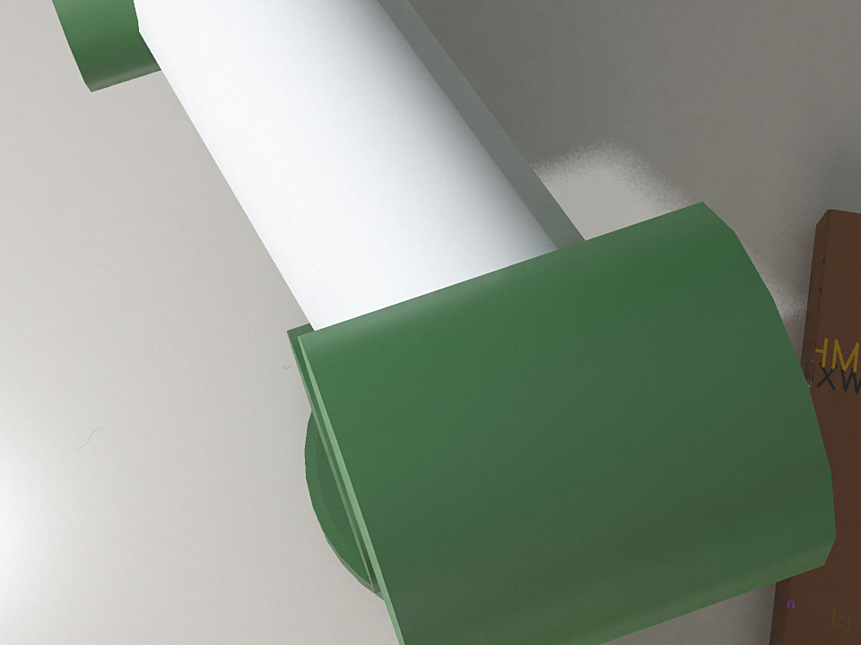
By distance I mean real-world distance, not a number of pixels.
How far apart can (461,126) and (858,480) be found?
27.4 centimetres

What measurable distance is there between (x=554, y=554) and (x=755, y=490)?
0.041 m

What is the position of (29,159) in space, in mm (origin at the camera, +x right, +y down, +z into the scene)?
(-148, -60, 669)

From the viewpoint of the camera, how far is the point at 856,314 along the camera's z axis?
0.638 m

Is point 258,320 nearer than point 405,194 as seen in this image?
No

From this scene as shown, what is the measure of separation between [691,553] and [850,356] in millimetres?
294

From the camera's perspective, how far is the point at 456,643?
0.355 meters

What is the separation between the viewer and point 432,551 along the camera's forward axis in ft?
1.133

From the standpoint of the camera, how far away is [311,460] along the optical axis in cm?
61.0

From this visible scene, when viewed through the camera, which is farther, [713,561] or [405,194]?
[405,194]

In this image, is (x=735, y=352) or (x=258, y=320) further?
(x=258, y=320)

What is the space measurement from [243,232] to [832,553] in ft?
0.779

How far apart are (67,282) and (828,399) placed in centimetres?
27.4

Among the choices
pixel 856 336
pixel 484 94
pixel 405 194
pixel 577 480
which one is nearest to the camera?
pixel 577 480

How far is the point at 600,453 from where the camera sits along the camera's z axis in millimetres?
347

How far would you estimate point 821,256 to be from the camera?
25.44 inches

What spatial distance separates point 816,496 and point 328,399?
9.8cm

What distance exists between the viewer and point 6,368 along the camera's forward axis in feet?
2.134

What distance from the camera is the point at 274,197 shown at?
419 mm

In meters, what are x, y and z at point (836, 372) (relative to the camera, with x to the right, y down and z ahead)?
(0.141, 0.017, 0.633)

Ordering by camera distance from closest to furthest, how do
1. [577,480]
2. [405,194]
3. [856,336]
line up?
1. [577,480]
2. [405,194]
3. [856,336]

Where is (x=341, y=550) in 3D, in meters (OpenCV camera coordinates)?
(-0.030, 0.076, 0.604)

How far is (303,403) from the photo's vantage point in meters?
0.648
